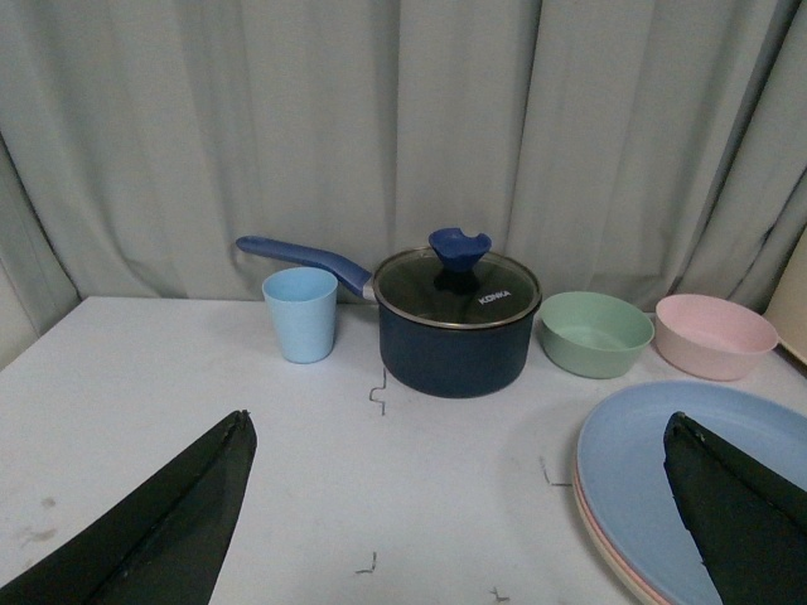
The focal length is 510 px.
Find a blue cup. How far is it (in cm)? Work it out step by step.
Position in the image: (293, 286)
Edge pixels: (300, 267), (300, 362)
Size in pixels = 362 - 267 = 95 px
Physical size ~ 10.4 cm
Distance = focal length * physical size / size in pixels = 510 * 10.4 / 95 = 55.8 cm
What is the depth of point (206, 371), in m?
0.53
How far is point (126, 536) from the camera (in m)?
0.07
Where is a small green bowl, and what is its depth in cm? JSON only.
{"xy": [595, 334], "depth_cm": 59.4}
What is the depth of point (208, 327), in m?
0.60
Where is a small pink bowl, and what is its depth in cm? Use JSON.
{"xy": [738, 339], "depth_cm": 57.8}
